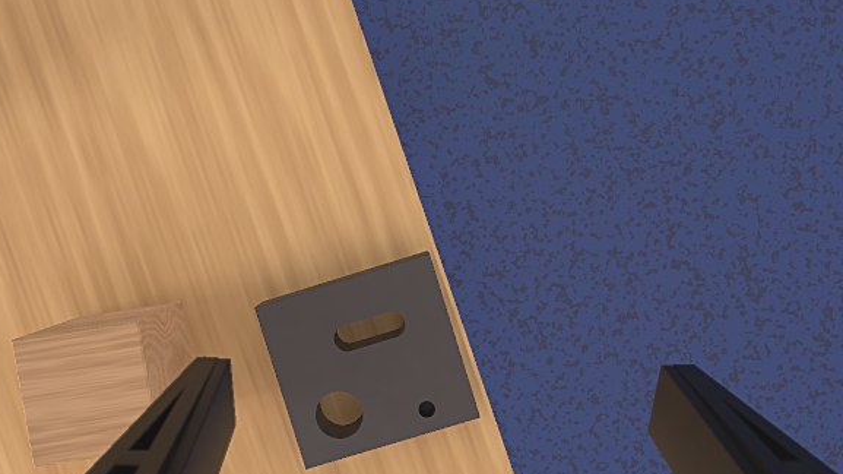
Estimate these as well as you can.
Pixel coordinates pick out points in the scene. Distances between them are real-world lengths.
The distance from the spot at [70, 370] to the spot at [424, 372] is 5.8 inches.
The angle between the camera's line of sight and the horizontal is 86 deg.
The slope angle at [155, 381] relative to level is 89 deg.
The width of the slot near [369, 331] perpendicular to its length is 0.5 inches.
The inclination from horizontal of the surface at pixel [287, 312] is 0 deg.
